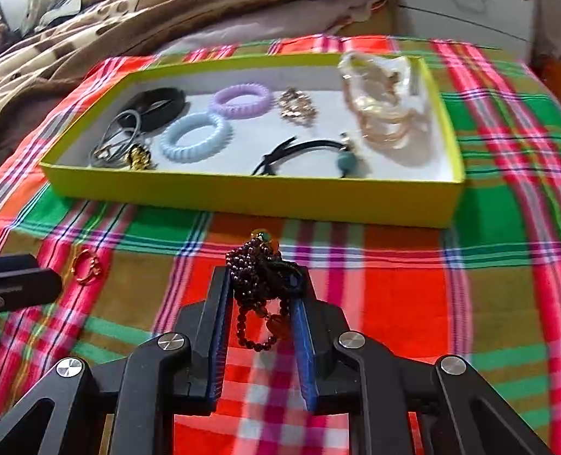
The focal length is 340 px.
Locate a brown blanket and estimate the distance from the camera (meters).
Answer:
(99, 12), 0.843 meters

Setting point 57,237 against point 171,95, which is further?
point 171,95

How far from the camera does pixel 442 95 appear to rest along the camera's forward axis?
250 mm

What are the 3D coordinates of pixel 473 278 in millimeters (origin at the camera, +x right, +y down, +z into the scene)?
(94, 27, 144)

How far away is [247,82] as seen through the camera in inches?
10.90

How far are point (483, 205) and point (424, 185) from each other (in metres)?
0.059

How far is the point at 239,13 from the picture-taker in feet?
1.732

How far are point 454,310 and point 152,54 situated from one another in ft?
1.879

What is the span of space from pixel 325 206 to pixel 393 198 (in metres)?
0.035

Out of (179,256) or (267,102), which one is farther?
(267,102)

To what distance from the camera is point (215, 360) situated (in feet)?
0.263

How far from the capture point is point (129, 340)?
0.146 meters

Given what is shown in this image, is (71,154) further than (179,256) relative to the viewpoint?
Yes

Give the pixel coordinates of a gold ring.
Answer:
(87, 265)

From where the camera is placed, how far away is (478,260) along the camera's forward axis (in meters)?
0.149

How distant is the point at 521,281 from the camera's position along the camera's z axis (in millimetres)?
137

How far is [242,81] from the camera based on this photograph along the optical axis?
277 mm

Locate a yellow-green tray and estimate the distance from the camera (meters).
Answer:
(260,198), 0.172 meters

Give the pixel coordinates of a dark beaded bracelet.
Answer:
(260, 285)

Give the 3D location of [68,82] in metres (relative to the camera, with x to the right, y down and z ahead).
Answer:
(-0.345, -0.230, 0.429)

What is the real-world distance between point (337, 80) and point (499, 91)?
15.5cm
